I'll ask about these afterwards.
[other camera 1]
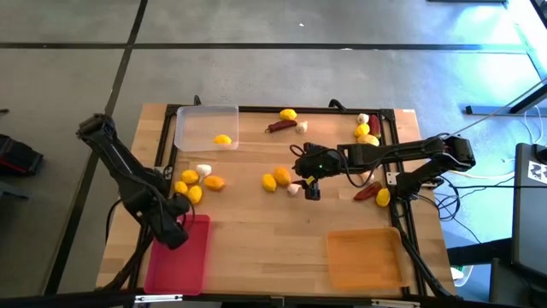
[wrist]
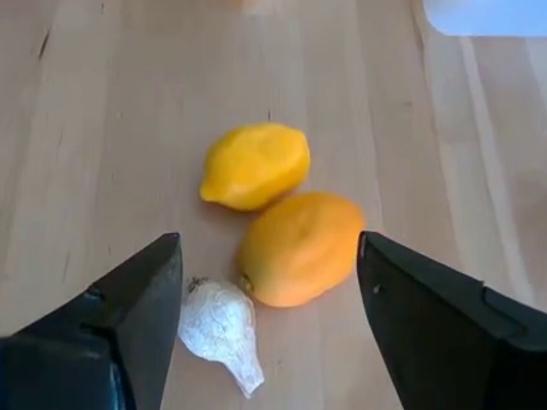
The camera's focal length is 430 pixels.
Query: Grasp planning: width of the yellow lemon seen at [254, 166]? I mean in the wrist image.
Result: About 6.0 cm
